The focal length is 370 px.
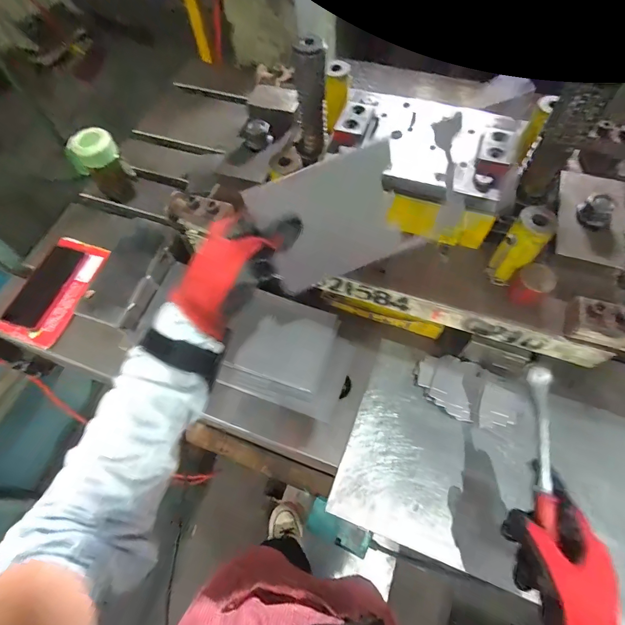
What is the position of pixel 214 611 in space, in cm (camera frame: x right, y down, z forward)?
(-11.0, 33.5, 41.9)

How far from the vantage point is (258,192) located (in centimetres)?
31.9

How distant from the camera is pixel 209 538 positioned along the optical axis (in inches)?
46.13

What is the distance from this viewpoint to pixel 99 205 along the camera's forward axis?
743 mm

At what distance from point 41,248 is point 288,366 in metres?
0.557

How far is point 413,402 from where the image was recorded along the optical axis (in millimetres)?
546

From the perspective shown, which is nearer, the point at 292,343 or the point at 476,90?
the point at 292,343

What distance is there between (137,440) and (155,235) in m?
0.328

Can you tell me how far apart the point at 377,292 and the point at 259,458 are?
3.096 ft

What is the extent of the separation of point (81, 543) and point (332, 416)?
1.137ft

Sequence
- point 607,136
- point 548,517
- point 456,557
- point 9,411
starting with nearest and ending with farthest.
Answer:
1. point 548,517
2. point 456,557
3. point 607,136
4. point 9,411

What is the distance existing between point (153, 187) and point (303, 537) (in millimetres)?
1035

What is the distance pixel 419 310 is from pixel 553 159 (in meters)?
0.235

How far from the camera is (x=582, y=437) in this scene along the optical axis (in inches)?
20.79

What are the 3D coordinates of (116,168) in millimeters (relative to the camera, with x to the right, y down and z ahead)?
(-385, -282, 734)

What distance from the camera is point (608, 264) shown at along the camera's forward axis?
1.535 feet

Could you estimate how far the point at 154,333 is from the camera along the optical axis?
1.034ft

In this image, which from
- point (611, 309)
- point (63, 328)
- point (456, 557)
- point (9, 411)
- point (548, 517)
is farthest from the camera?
point (9, 411)

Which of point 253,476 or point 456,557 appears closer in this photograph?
point 456,557

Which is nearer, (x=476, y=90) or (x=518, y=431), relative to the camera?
(x=518, y=431)

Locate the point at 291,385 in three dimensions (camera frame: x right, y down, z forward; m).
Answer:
(-0.030, 0.107, 0.545)

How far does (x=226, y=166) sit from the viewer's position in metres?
0.590

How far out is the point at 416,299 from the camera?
48.8 centimetres
